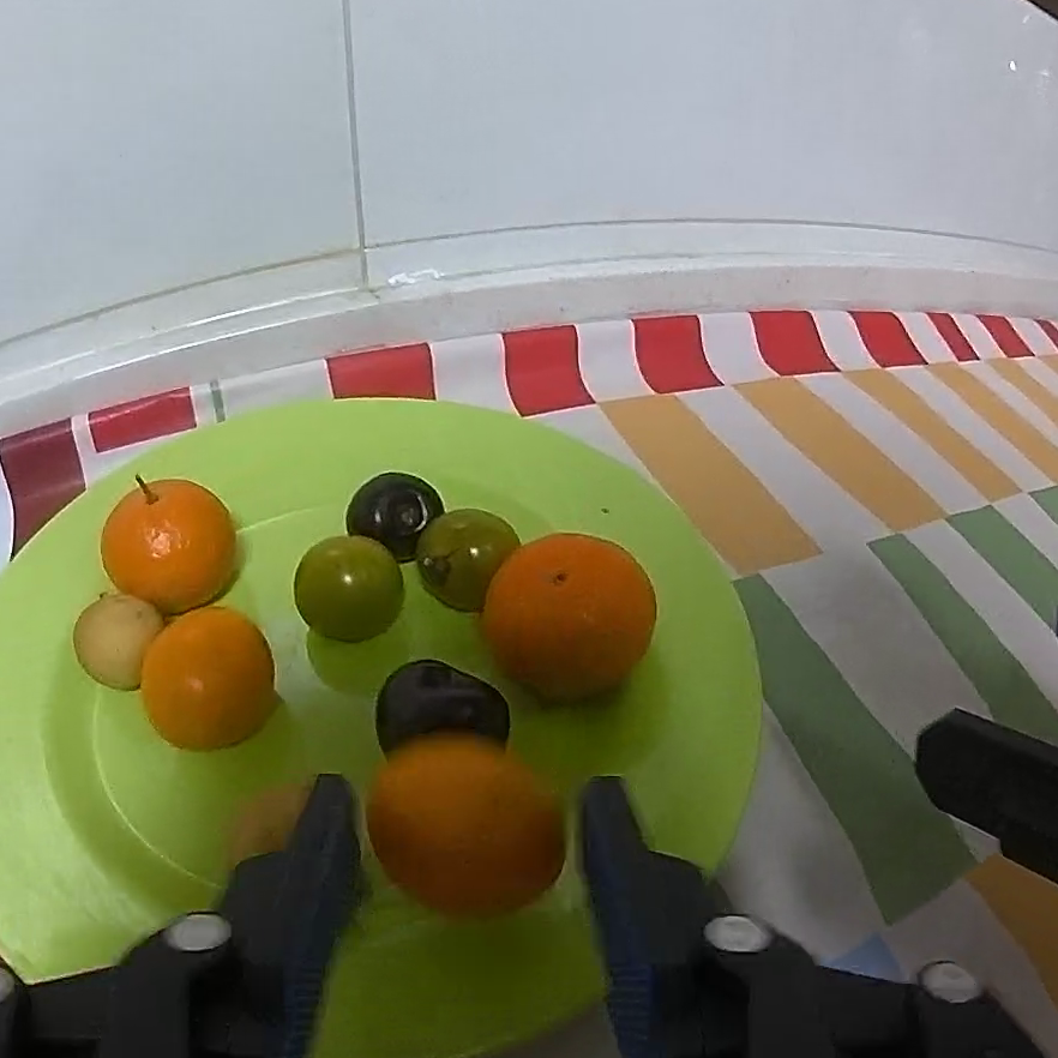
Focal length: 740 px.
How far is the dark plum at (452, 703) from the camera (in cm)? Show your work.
Real size ~ 2.8 cm
Edge pixels: (375, 708), (506, 700)
Size in pixels = sqrt((506 - 375)**2 + (708 - 700)**2) = 131 px
Distance from the camera = focal length * real size / size in pixels = 740 * 2.8 / 131 = 15.8 cm
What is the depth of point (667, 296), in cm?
30.9
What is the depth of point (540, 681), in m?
0.17
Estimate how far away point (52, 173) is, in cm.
19.6
